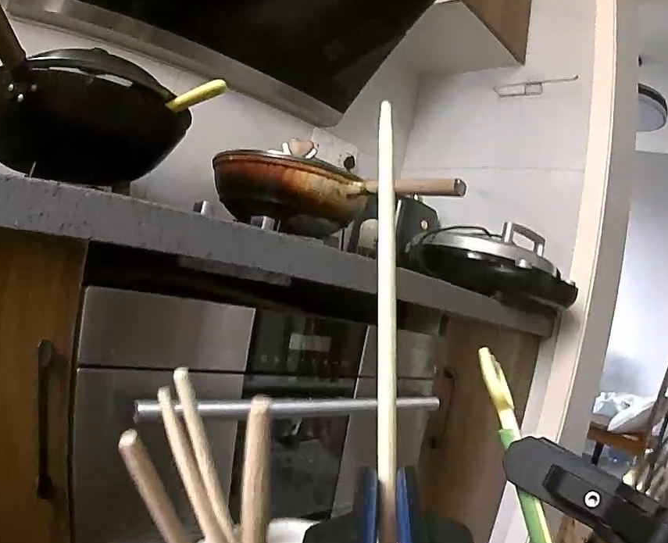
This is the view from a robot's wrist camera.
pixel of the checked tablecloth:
No checked tablecloth visible.
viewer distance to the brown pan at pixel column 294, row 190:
0.822 m.
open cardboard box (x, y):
Not in view.
